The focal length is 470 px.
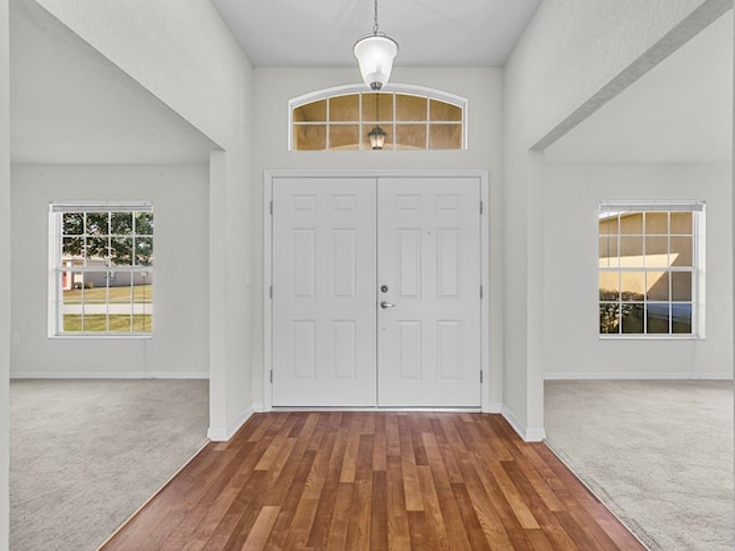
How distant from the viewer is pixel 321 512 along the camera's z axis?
2508mm

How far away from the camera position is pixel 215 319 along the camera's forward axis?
361 centimetres

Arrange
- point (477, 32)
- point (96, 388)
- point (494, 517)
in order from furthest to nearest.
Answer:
point (96, 388) > point (477, 32) > point (494, 517)

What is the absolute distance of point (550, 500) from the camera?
261cm

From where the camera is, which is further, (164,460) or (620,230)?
(620,230)

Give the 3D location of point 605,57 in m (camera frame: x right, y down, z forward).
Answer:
(1.21, -1.11, 2.34)

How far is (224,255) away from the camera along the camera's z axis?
11.9 ft

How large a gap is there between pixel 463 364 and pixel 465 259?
976 millimetres

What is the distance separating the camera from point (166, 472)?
119 inches

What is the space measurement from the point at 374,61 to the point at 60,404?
441 cm

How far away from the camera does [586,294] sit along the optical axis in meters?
5.74

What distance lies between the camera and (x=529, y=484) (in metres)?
2.81

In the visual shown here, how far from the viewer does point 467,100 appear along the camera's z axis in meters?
4.30

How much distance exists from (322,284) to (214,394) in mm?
1345

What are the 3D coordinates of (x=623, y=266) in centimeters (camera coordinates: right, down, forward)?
(331, -11, 595)

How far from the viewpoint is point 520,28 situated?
363cm

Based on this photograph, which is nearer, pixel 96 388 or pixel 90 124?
pixel 90 124

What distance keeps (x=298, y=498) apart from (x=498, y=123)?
352 centimetres

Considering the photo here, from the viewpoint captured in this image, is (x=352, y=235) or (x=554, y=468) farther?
(x=352, y=235)

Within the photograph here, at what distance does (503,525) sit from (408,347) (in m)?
2.09

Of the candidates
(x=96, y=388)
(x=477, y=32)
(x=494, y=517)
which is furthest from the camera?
(x=96, y=388)

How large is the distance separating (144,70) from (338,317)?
256 centimetres

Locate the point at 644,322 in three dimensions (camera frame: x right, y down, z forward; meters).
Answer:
(3.60, 0.61, 5.97)
